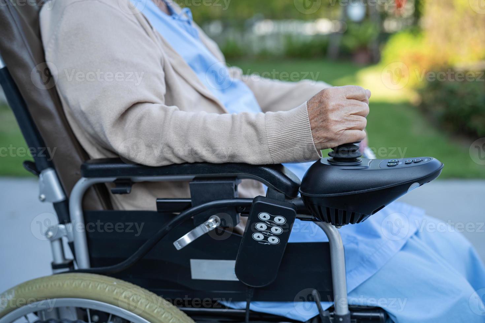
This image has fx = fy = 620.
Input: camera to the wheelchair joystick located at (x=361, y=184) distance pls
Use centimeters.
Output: 90.5 cm
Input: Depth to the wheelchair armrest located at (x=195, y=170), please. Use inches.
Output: 39.1 in
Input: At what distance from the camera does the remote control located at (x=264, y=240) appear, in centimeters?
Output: 95.8 cm
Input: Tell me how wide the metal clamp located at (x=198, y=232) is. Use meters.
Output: 0.015 m
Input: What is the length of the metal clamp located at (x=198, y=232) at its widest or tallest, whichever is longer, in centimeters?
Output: 8.2 cm
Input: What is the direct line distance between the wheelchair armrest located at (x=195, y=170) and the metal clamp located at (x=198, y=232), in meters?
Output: 0.100 m
